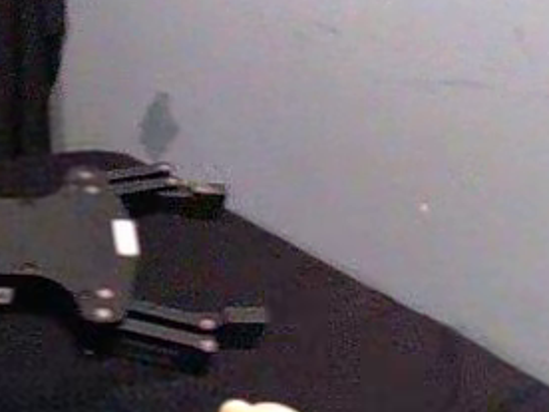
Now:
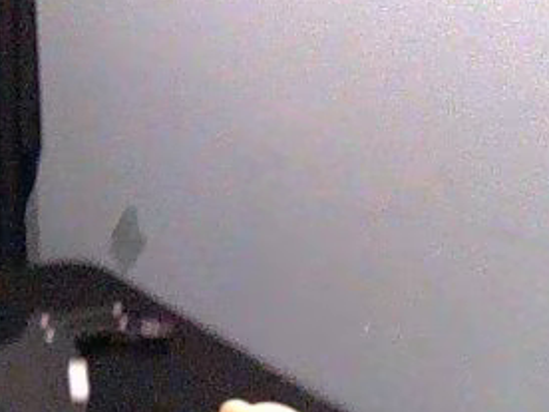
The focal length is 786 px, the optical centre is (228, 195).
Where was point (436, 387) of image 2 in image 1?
[499, 271]
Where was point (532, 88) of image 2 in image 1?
out of view
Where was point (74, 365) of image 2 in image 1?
[120, 223]
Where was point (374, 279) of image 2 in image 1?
[433, 157]
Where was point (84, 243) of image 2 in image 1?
[111, 134]
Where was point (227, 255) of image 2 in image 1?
[268, 139]
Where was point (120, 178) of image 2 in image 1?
[150, 61]
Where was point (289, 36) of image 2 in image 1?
out of view
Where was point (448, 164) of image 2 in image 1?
[526, 23]
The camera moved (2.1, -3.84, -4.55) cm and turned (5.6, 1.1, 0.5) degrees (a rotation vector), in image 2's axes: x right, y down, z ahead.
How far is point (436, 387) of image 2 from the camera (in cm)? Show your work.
In image 1: (499, 271)
Lens distortion: small
Without the rotation = (499, 271) rotated by (-5.6, -1.1, -0.5) degrees = (487, 346)
Parallax in x = 487 - 436 = 51 px
Pixels from centre = 487 - 228 = 259 px
Depth = (focal length · move right - pixels from centre · move ahead) / parallax = (786 · 2.1 - 259 · (-4.55)) / 51 = (1650.6 - (-1178.45)) / 51 = 2829.05 / 51 = 55.5 cm
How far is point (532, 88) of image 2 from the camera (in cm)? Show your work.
In image 1: out of view, so can't triangulate
Depth ≈ 47.7 cm
